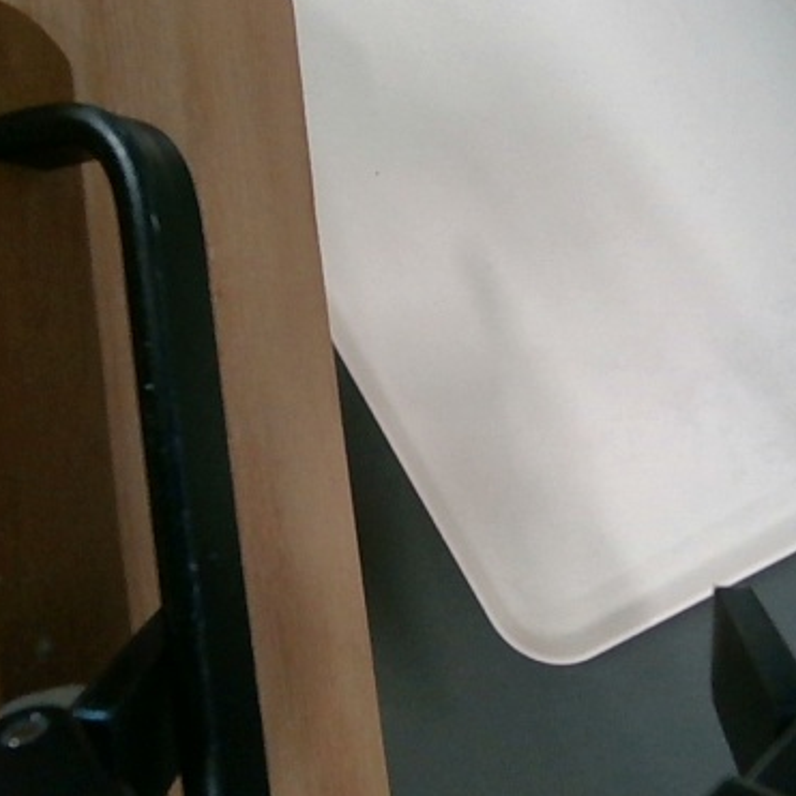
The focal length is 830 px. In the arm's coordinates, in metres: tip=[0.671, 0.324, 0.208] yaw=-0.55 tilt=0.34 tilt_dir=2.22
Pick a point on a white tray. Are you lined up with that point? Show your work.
White tray: at (676, 301)
Going straight down, the gripper lands at: (652, 431)
Offset right in the image ≈ 0.012 m
Offset up in the image ≈ 0.058 m
Image right, in the arm's axes = (cos(yaw), sin(yaw)) = (cos(-0.55), sin(-0.55)) = (0.853, -0.523)
Image up, in the arm's axes = (-sin(yaw), cos(yaw)) = (0.523, 0.853)
Move = offset right · image right + offset up · image up = 0.012 · (0.853, -0.523) + 0.058 · (0.523, 0.853) = (0.041, 0.043) m
Target = tip + move = (0.671, 0.324) + (0.041, 0.043) = (0.712, 0.367) m
Length of the move = √(0.041² + 0.043²) = 0.059 m
Lined up (within 0.02 m)? 0.059 ≥ 0.02, so no
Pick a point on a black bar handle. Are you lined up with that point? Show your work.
Black bar handle: at (209, 649)
Going straight down, the gripper lands at: (652, 431)
Offset right in the image ≈ -0.024 m
Offset up in the image ≈ 0.005 m (measured in the arm's xy plane; from this camera angle, the point appears below the landing spot)
Image right, in the arm's axes = (cos(yaw), sin(yaw)) = (cos(-0.55), sin(-0.55)) = (0.853, -0.523)
Image up, in the arm's axes = (-sin(yaw), cos(yaw)) = (0.523, 0.853)
Move = offset right · image right + offset up · image up = -0.024 · (0.853, -0.523) + 0.005 · (0.523, 0.853) = (-0.018, 0.017) m
Target = tip + move = (0.671, 0.324) + (-0.018, 0.017) = (0.653, 0.341) m
Length of the move = √((-0.018)² + 0.017²) = 0.025 m
Lined up (within 0.02 m)? 0.025 ≥ 0.02, so no
